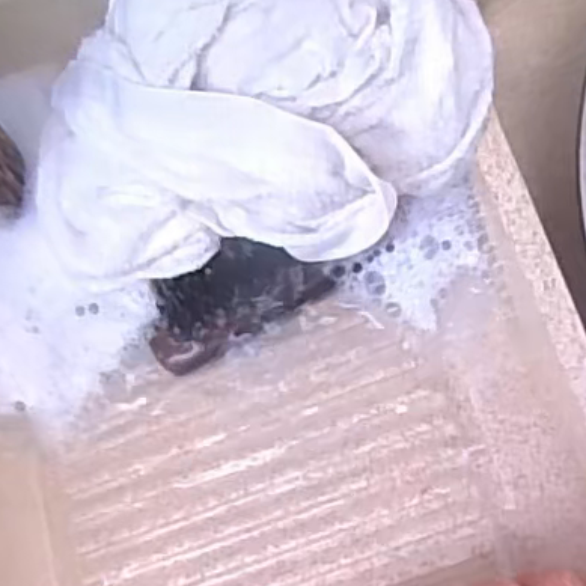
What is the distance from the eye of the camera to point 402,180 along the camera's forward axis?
418 millimetres

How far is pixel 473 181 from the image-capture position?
44.2 centimetres

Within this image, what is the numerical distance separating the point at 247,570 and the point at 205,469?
5.7cm

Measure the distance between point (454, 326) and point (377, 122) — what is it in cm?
11.3

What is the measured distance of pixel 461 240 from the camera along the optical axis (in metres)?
0.447

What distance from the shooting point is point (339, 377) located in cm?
45.5

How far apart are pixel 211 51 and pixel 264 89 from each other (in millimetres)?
27

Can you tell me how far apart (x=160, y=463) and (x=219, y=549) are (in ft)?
0.183

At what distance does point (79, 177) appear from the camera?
0.440 m

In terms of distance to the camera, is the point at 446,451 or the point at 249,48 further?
the point at 446,451

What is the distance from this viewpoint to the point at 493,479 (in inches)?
16.54

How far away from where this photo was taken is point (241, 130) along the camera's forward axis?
0.388 meters

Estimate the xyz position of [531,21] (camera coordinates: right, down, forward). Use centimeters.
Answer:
(14.3, -16.2, 53.7)

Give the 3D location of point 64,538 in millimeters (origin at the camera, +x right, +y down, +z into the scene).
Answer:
(-123, 132, 466)

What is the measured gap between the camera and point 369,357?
1.491 ft

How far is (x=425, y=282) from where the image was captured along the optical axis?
0.451 m

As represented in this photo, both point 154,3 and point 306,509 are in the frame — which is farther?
point 306,509

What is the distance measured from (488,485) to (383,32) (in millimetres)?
215

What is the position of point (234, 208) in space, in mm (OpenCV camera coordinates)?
(-28, -40, 424)

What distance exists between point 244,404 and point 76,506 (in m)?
0.106
